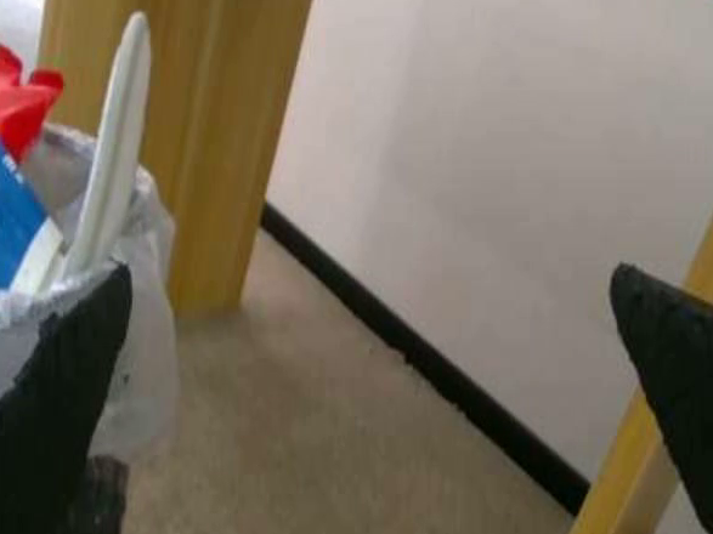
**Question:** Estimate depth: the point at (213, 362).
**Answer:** Around 101.7 centimeters

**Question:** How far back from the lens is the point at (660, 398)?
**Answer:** Around 11.1 centimeters

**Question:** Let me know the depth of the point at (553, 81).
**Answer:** Around 105.9 centimeters

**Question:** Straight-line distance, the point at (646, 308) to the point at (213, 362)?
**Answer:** Around 96.0 centimeters

